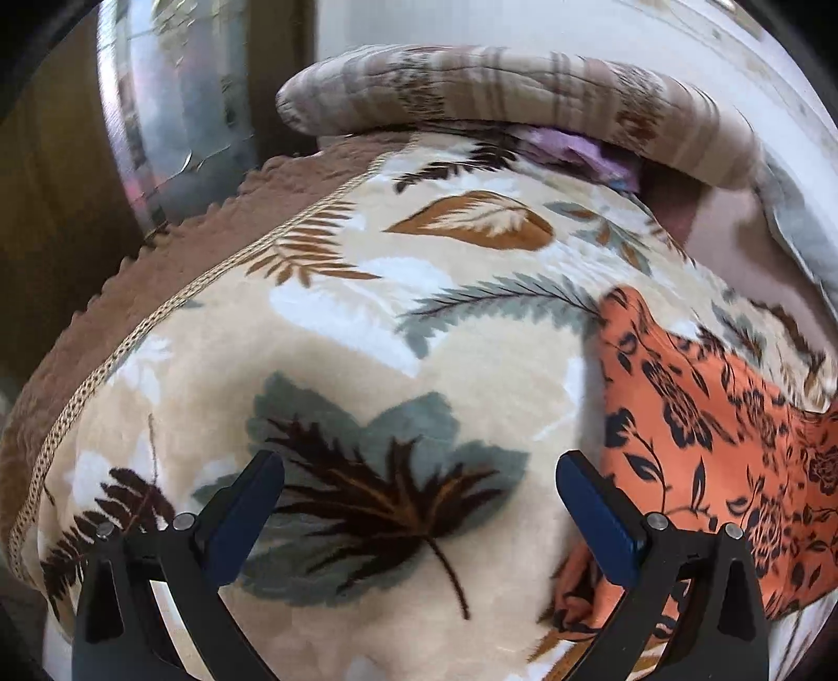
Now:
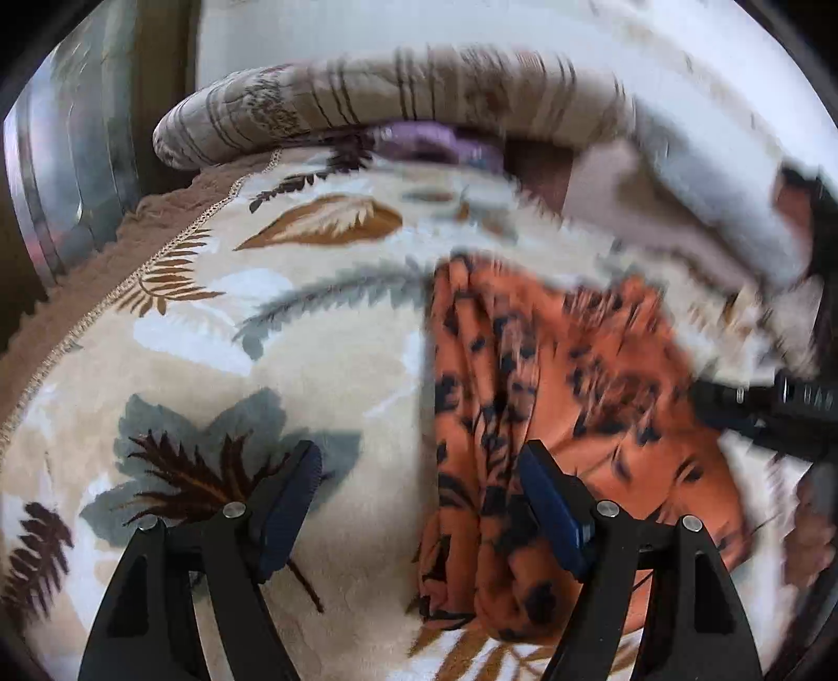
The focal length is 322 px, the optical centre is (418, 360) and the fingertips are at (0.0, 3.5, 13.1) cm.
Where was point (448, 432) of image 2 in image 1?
[616, 466]
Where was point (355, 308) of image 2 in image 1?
[520, 322]
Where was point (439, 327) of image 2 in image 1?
[613, 360]
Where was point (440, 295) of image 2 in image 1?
[615, 328]
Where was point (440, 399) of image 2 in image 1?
[611, 433]
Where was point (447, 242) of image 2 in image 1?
[596, 265]
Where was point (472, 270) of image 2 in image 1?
[642, 306]
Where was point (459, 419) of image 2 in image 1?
[627, 455]
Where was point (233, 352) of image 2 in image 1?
[396, 346]
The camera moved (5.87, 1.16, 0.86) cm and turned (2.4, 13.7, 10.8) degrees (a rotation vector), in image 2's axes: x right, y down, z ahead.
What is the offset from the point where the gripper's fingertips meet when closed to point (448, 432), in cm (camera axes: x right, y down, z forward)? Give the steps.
Match in image 1: (616, 466)
Lens distortion: too large to triangulate
Estimated depth: about 15.5 cm
Right of the camera = (x - centre x) * depth / focal length = (448 - 418) * 15.5 / 322 = 1.4 cm
Down from the camera = (y - centre y) * depth / focal length = (432 - 360) * 15.5 / 322 = 3.5 cm
From the fingertips = (right, down, depth) - fingertips = (1.4, 3.5, 15.5) - (0.0, 3.5, 13.1) = (1.4, 0.0, 2.4) cm
Between the fingers? no
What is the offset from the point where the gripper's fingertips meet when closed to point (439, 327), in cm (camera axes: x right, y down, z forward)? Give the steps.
Match in image 1: (613, 360)
Lens distortion: too large to triangulate
Estimated depth: about 21.2 cm
Right of the camera = (x - centre x) * depth / focal length = (439 - 418) * 21.2 / 322 = 1.4 cm
Down from the camera = (y - centre y) * depth / focal length = (327 - 360) * 21.2 / 322 = -2.2 cm
From the fingertips = (right, down, depth) - fingertips = (1.4, -2.2, 21.2) - (0.0, 3.5, 13.1) = (1.4, -5.7, 8.1) cm
Between the fingers? no
